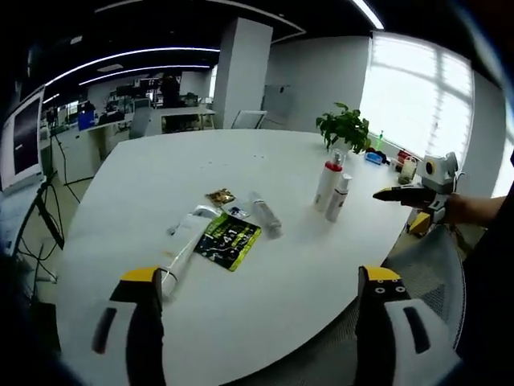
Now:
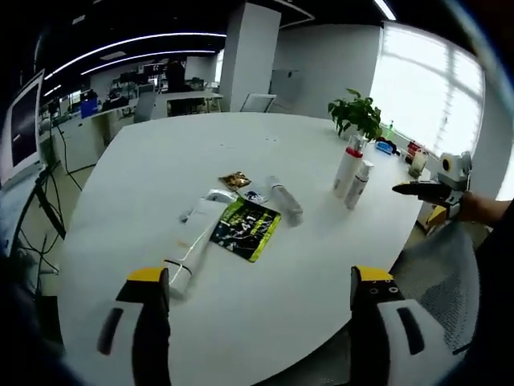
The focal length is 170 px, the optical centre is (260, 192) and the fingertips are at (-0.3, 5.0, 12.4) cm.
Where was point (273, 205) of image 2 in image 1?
[254, 220]
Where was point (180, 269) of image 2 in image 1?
[167, 275]
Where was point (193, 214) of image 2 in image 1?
[180, 227]
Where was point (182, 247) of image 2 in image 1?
[168, 256]
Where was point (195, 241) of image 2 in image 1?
[180, 251]
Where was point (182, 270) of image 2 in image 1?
[169, 276]
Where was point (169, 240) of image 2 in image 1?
[157, 249]
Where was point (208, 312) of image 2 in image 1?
[191, 314]
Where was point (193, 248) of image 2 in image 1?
[179, 258]
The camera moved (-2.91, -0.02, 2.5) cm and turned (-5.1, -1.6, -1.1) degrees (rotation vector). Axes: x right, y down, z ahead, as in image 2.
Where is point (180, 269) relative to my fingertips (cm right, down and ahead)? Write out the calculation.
Same point in image 1: (167, 275)
Lens distortion: too large to triangulate
Depth ≈ 18.5 cm
Right of the camera ≈ -10.3 cm
Down from the camera ≈ 9.9 cm
From the fingertips = (right, down, depth) - fingertips = (-10.3, 9.9, 18.5) - (-0.3, 5.0, 12.4) = (-10.0, 4.9, 6.1) cm
Between the fingers? no
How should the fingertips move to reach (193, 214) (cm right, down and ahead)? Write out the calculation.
Same point in image 1: (180, 227)
Lens distortion: small
Without the rotation = (180, 227) rotated by (5.1, 1.6, 1.1) degrees = (186, 210)
Disparity in x = 186 - 193 = -7 px, too small to triangulate
Depth ≈ 28.2 cm
Right of the camera ≈ -11.7 cm
Down from the camera ≈ 3.8 cm
From the fingertips = (right, down, depth) - fingertips = (-11.7, 3.8, 28.2) - (-0.3, 5.0, 12.4) = (-11.4, -1.2, 15.8) cm
Between the fingers? no
